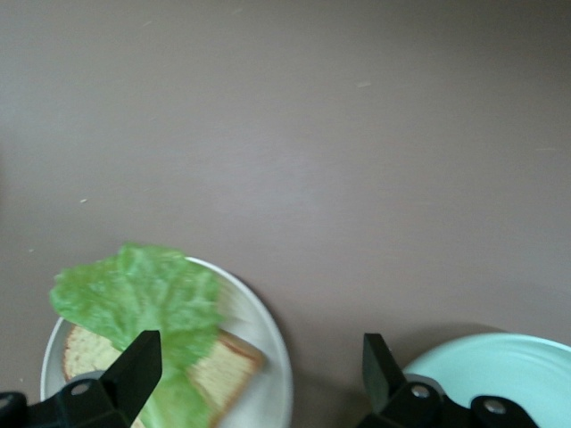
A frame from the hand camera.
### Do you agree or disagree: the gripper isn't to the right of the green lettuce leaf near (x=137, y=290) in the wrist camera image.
disagree

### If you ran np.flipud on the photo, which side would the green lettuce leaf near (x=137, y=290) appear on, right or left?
left

